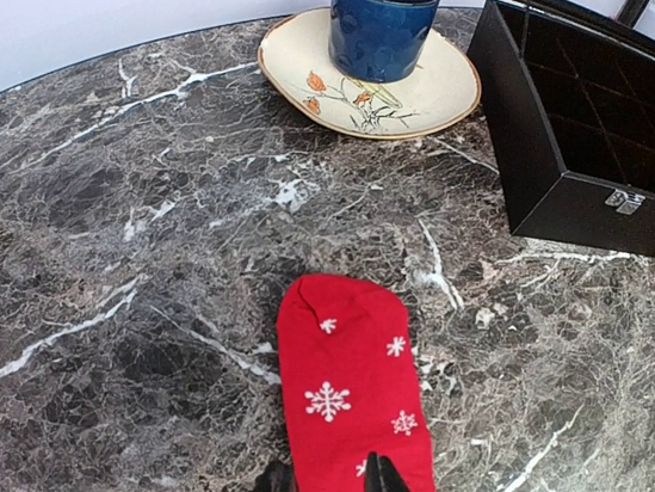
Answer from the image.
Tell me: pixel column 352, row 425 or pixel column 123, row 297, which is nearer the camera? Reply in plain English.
Pretty sure it's pixel column 352, row 425.
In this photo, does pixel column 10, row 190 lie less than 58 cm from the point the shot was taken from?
yes
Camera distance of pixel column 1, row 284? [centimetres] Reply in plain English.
Estimated at 23.4 cm.
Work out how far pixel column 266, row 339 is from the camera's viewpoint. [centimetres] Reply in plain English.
Maybe 23.9 cm.
